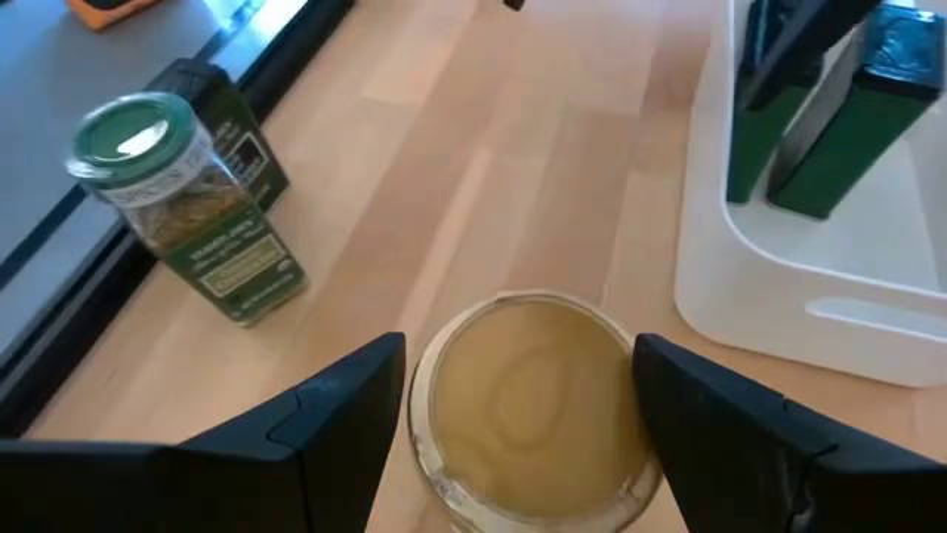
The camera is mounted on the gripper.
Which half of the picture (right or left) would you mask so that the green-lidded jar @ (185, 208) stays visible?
right
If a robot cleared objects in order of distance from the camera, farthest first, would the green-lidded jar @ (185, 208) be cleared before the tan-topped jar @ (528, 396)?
yes
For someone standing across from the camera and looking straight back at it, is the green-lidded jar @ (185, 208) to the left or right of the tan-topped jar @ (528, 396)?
right
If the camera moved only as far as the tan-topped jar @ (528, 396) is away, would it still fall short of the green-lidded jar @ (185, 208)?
yes
